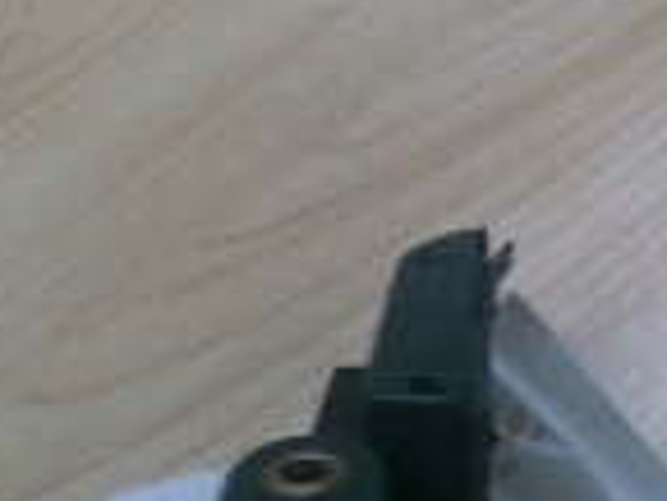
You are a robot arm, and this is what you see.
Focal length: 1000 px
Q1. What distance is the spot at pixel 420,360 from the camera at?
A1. 0.078m

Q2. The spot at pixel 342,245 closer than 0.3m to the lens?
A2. Yes

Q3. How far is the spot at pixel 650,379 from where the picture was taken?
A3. 0.121m

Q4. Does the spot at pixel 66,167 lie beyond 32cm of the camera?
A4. No

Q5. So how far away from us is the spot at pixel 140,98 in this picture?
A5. 0.161m

